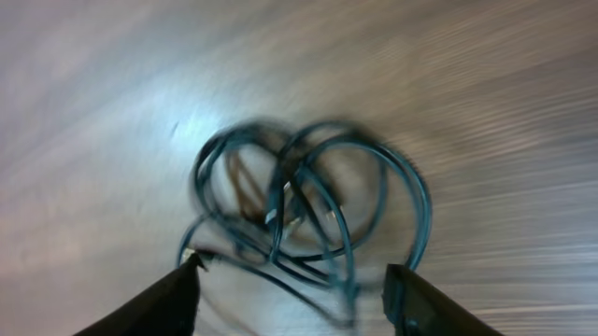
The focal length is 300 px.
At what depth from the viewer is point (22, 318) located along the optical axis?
0.497 meters

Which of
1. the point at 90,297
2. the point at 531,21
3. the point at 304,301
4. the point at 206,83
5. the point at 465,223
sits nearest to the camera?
the point at 531,21

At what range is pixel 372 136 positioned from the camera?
234mm

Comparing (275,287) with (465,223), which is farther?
(275,287)

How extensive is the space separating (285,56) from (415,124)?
11.3 centimetres

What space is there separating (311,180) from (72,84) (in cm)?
28.7

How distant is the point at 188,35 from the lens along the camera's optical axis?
0.874 ft

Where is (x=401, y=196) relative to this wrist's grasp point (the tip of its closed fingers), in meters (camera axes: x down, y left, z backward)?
(-0.012, -0.083, -0.142)

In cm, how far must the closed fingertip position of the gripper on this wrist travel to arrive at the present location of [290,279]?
21.1

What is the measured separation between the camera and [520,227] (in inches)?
8.40

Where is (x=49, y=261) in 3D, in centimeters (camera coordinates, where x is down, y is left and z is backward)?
(13.6, 35.3, -43.0)

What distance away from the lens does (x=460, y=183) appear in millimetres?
220

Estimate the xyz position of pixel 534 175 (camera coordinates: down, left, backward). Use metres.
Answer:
(0.006, -0.162, -0.203)

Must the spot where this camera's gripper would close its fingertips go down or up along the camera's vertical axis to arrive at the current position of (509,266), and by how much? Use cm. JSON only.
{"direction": "down", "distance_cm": 3.9}

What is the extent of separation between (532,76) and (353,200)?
0.480ft

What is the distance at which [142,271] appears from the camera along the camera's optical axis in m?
0.365

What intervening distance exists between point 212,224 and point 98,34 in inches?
8.76

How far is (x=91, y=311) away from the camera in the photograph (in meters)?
0.424

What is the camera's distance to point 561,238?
20.6 centimetres

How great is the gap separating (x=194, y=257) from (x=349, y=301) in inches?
6.67

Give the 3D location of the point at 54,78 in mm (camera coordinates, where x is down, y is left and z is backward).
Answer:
(-100, 271, -337)

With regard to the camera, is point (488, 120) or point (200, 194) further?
point (200, 194)

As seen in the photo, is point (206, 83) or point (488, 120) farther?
point (206, 83)

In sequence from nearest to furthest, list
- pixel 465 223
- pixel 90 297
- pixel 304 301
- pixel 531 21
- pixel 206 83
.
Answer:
pixel 531 21, pixel 465 223, pixel 206 83, pixel 304 301, pixel 90 297

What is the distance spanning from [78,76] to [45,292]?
348 millimetres

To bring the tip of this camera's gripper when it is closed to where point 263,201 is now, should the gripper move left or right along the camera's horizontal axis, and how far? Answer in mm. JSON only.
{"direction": "left", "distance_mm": 30}

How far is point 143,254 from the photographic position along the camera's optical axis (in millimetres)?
356
